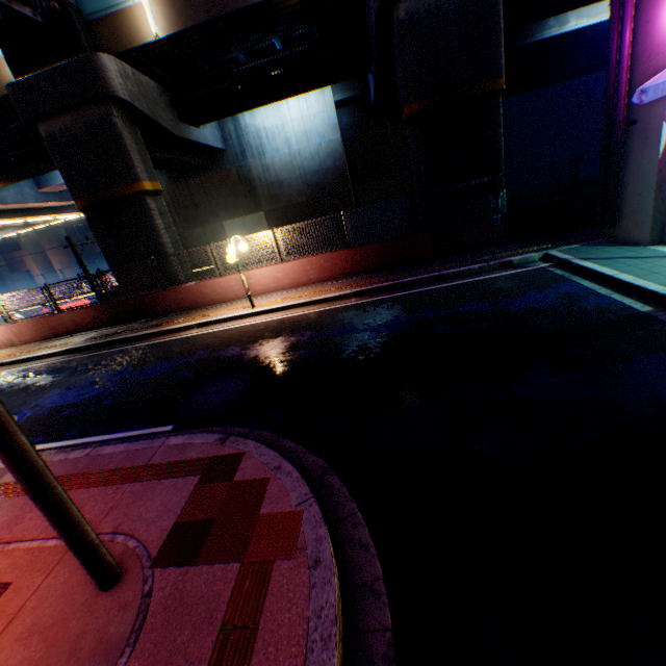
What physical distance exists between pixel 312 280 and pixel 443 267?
471 centimetres

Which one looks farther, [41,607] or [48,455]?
[48,455]

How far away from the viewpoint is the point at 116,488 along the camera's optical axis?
4.47 m

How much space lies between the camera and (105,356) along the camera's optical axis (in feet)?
36.4

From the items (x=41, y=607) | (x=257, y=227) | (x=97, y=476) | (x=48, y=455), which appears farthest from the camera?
(x=257, y=227)

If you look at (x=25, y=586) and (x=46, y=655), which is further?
(x=25, y=586)

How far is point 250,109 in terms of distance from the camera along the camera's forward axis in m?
17.1

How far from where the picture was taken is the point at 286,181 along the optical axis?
21578 millimetres

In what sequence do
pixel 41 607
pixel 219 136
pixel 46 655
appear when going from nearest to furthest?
pixel 46 655, pixel 41 607, pixel 219 136

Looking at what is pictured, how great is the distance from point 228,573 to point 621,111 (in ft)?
38.4

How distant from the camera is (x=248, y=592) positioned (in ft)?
9.29

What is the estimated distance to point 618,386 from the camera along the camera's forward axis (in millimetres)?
4344

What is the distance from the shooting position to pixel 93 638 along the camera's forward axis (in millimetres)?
2787

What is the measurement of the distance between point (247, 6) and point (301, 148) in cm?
945

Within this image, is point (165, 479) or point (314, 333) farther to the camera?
point (314, 333)

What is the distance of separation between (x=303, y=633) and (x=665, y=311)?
720 cm

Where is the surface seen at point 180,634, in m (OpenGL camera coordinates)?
(-1.22, -2.40, -2.66)

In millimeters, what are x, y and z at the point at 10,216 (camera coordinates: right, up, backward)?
(-21641, 7796, -22375)

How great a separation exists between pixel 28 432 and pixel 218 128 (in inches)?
776

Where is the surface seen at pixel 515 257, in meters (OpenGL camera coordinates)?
(5.41, 2.24, -9.87)

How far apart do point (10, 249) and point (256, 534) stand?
82190mm

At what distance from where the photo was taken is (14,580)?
11.5ft

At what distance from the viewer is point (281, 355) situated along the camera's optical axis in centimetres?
780
